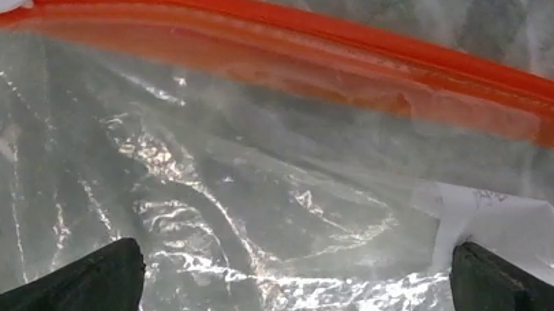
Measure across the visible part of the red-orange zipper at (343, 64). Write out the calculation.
Actual size: about 2.0 cm
Endpoints: (336, 101), (352, 23)
Size in the image = sqrt((352 - 336)^2 + (101 - 23)^2) = 80 px
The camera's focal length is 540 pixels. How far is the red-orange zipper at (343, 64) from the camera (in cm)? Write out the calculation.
Distance from the camera = focal length * actual size / size in the image = 540 * 2.0 / 80 = 13.5 cm
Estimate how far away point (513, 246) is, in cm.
15.5
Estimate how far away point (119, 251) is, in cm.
13.3
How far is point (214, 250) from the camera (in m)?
0.16
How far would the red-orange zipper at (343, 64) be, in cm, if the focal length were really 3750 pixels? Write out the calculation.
Distance from the camera = focal length * actual size / size in the image = 3750 * 2.0 / 80 = 93.8 cm
